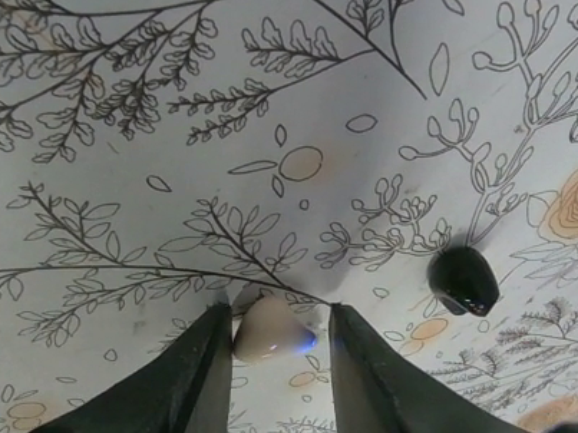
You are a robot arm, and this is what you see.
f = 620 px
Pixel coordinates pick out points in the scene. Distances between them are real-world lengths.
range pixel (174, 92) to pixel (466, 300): 95 millimetres
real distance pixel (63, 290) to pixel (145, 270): 17 millimetres
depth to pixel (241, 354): 148 millimetres
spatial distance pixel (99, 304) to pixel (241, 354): 37 millimetres
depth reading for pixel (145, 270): 128 millimetres
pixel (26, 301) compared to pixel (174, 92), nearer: Pixel (174, 92)
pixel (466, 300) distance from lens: 157 millimetres
